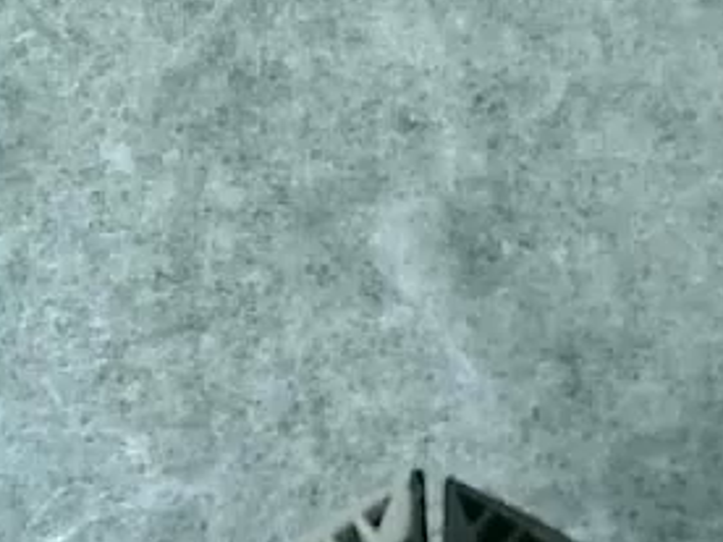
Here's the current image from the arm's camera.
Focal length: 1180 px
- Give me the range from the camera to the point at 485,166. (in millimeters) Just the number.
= 153
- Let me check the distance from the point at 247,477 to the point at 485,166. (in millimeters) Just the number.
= 50
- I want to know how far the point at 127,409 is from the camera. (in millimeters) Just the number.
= 161
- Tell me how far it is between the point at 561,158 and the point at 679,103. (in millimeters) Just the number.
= 16
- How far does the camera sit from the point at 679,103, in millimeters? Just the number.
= 146
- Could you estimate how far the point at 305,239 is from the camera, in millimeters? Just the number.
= 159
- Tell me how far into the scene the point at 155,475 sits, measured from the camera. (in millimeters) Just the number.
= 157
